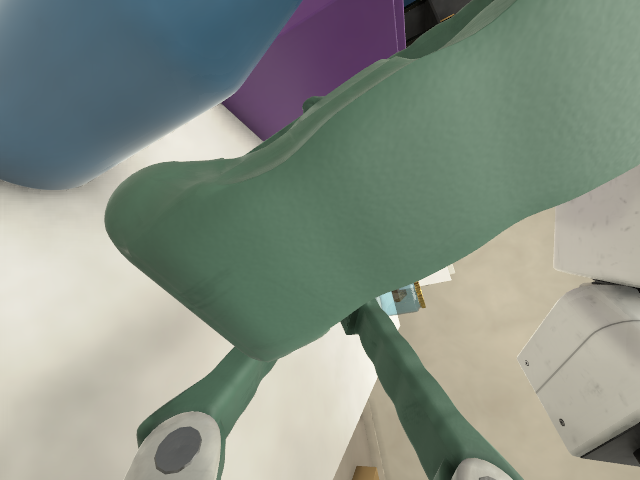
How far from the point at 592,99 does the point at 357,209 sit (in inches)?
0.95

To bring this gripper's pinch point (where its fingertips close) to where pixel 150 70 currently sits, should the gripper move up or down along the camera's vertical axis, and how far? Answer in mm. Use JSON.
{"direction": "up", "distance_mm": 86}

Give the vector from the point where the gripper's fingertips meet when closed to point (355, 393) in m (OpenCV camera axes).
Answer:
(0.061, 0.271, 0.286)

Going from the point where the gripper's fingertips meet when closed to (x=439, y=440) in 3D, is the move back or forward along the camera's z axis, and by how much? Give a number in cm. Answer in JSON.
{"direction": "back", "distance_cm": 10.2}

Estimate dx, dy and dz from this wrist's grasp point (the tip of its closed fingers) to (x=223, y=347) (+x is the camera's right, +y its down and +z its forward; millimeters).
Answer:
(-93, 64, 31)

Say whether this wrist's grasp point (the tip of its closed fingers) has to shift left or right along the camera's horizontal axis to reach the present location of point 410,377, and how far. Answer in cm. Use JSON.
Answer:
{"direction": "right", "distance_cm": 2.6}

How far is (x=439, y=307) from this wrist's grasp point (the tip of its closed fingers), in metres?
2.664

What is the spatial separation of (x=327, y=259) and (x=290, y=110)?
359 mm

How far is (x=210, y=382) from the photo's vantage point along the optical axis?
74mm

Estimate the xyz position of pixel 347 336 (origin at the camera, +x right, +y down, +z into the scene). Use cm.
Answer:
(5.9, 20.8, 50.5)

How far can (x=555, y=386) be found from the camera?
274 mm

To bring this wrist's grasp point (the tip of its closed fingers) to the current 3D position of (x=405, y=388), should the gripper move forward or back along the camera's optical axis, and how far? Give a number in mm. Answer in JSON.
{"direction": "back", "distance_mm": 84}

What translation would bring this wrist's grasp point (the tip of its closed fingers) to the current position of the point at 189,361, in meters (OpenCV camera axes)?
(-0.105, 0.060, 0.000)

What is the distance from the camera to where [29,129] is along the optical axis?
91 mm

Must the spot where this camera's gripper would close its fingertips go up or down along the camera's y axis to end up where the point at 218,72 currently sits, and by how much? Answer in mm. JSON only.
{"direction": "up", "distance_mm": 90}

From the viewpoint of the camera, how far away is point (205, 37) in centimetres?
7.4

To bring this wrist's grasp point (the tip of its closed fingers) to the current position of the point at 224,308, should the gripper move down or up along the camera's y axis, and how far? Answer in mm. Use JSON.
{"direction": "up", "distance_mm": 22}

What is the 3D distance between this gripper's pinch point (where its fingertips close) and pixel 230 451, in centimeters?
15.8

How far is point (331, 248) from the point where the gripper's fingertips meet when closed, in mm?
151

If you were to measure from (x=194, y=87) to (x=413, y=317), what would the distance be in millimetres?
2790
